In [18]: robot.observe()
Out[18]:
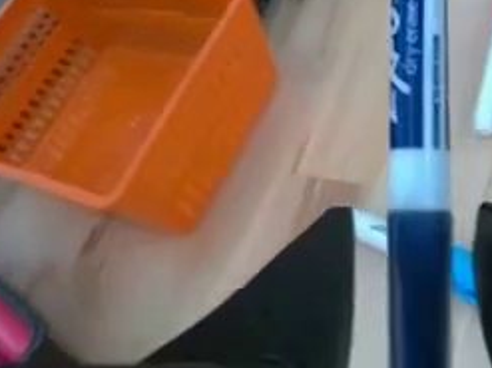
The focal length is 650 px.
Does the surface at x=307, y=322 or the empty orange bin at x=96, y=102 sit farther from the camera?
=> empty orange bin at x=96, y=102
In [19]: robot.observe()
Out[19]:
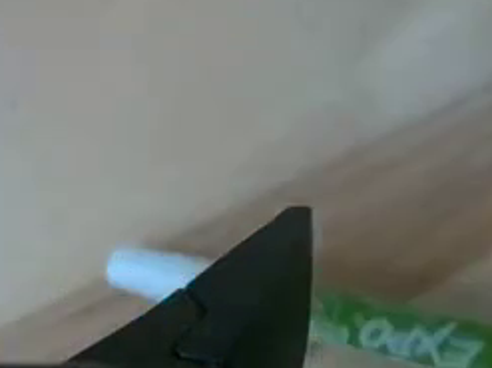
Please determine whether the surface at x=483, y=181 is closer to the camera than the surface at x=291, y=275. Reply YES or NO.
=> NO
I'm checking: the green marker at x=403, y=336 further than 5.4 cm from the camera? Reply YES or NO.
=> YES
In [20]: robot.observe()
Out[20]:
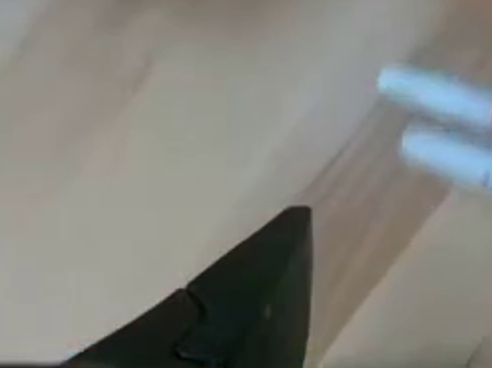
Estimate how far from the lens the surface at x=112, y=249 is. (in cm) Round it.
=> 19
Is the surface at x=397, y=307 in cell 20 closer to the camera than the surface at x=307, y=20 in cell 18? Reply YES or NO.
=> YES
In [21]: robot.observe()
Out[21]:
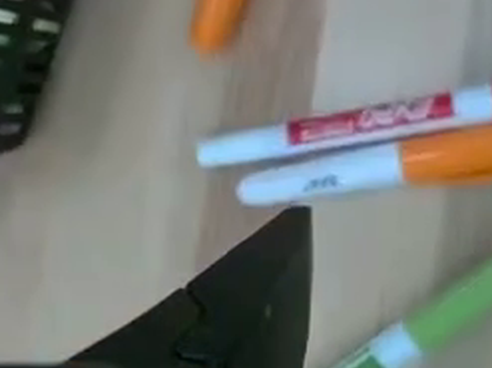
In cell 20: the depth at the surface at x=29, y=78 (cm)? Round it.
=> 21
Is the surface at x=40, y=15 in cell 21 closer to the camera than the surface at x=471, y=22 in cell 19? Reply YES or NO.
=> NO
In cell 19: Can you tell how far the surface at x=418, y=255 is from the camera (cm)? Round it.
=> 12
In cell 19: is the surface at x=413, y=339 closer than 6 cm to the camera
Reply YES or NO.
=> NO
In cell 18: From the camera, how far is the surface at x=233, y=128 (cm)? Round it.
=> 28
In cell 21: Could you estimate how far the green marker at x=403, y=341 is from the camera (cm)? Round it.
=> 18
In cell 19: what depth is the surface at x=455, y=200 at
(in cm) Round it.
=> 12
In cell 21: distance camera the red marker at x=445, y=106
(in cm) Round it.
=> 17
